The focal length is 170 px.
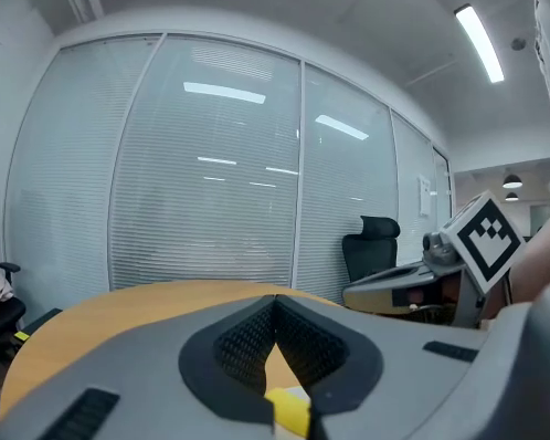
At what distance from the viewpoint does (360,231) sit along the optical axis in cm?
119.9

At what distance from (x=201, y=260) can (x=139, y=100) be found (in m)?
1.030

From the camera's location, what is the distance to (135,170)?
2.353ft

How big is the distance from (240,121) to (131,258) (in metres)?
0.993

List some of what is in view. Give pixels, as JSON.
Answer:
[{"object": "corn cob", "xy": [292, 412]}]

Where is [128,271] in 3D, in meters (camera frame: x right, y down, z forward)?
(-0.788, 0.283, 0.710)

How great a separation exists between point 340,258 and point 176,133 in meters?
1.316

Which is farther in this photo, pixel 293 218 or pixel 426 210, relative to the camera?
pixel 426 210

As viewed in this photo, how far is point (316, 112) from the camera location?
1.074 m

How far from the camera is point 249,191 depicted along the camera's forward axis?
926mm

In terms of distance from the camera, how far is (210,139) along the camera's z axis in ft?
2.784

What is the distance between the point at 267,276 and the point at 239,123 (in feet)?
3.073

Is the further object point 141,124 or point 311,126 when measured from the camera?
point 311,126

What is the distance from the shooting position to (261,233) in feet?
3.117

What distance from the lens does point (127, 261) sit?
27.91 inches

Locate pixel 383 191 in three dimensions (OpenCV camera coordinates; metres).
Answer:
(0.962, -0.245, 1.311)

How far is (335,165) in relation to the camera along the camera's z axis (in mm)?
1123

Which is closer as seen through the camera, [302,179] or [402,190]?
[302,179]
